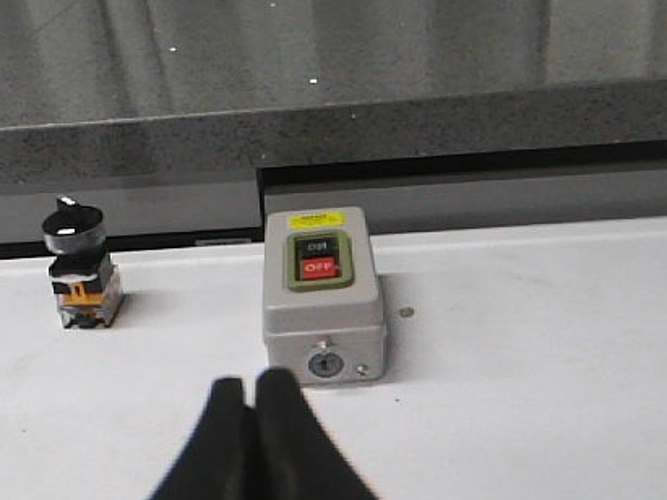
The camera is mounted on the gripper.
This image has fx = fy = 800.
* **the switch box - width:** 5.6cm.
